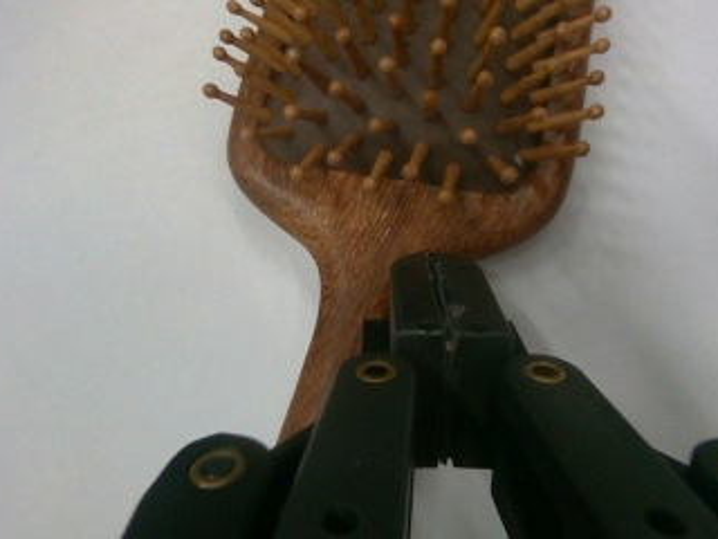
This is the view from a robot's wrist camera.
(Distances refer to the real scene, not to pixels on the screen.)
line length pixel (261, 46) to pixel (678, 185): 104 millimetres.
camera depth of pixel (261, 46): 101 millimetres.
camera range gap pixel (678, 185) over pixel (429, 187): 25 millimetres.
